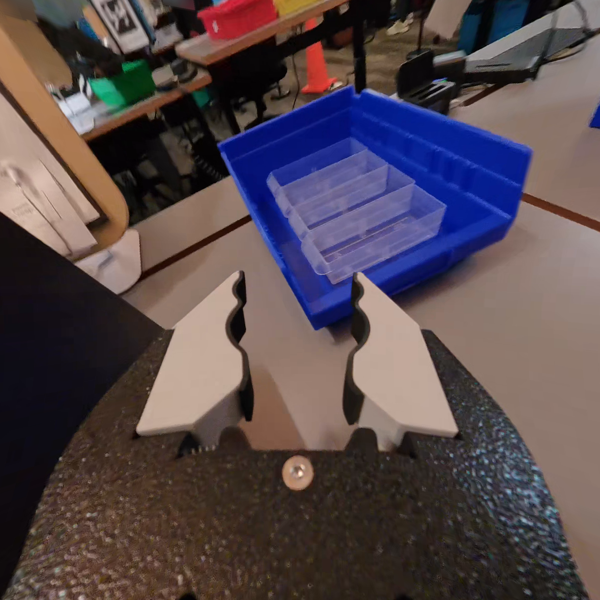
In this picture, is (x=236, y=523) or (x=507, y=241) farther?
(x=507, y=241)

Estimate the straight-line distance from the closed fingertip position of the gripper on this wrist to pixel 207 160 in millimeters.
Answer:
2009

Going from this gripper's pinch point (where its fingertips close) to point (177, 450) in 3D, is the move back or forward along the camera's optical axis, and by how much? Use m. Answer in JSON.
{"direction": "back", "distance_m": 0.096}

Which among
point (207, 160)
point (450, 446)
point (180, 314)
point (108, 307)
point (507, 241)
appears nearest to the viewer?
point (450, 446)

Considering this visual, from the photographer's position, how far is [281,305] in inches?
11.52

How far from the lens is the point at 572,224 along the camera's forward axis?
0.263 m

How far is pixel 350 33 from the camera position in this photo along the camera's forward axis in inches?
135.19

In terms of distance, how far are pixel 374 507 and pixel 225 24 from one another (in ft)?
6.016

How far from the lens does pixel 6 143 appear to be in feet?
0.801

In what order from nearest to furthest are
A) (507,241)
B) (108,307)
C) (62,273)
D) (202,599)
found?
(202,599) → (62,273) → (108,307) → (507,241)

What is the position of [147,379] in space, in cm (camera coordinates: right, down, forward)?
(-4.4, 2.3, 7.3)

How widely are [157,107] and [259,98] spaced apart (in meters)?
1.049

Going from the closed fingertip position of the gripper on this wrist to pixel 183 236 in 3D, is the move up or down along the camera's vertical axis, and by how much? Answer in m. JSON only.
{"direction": "up", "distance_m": 0.093}

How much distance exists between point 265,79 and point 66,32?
3.672 feet

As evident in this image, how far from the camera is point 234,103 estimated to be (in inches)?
80.06

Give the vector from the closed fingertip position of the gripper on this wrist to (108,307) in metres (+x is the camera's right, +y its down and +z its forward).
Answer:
(-0.126, 0.019, 0.012)

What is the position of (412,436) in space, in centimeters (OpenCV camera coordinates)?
(2.7, 3.3, 6.1)

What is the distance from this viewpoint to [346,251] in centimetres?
31.0

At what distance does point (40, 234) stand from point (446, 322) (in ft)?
1.359

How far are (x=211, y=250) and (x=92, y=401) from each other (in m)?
0.297

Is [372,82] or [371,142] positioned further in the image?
[372,82]

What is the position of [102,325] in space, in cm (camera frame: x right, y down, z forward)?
(-11.7, 1.5, 14.9)

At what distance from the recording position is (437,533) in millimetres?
43

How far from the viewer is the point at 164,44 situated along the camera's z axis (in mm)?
2655

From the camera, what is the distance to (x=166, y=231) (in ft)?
1.474

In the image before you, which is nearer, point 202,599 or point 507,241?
point 202,599

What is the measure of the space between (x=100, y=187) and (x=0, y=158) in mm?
80
